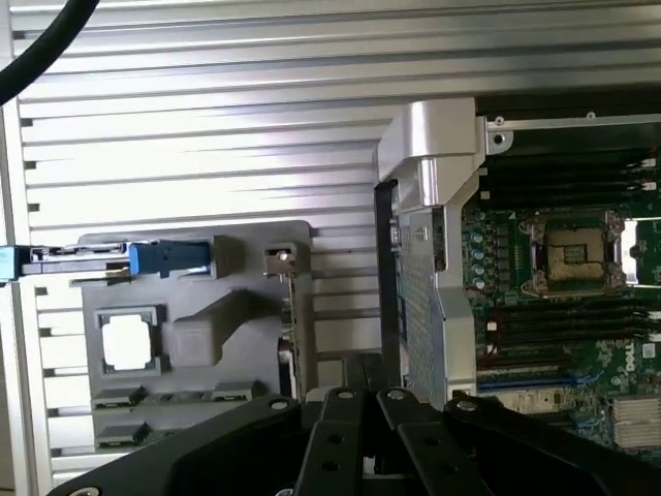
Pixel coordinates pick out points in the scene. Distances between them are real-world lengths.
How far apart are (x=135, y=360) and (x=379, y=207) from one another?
0.263 metres

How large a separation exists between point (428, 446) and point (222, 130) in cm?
35.9

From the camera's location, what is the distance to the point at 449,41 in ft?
1.246

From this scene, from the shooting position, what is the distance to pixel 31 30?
379mm

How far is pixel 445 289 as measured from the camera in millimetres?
234

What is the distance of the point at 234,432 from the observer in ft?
0.296

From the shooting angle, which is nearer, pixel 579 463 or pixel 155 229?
pixel 579 463

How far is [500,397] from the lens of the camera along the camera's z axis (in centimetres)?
37.8

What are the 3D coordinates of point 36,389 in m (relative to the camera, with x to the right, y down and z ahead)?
(-0.285, 0.133, 0.390)

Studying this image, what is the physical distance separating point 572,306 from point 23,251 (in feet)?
1.405

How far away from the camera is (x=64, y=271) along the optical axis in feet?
0.749

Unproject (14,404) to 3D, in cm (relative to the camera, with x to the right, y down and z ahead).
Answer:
(-30.5, 14.7, 38.9)

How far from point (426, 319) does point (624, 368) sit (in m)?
0.256

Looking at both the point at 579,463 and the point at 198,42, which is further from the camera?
the point at 198,42

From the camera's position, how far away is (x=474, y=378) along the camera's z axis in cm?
22.3

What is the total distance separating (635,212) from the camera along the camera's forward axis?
0.372 m

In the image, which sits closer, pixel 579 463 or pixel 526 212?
pixel 579 463
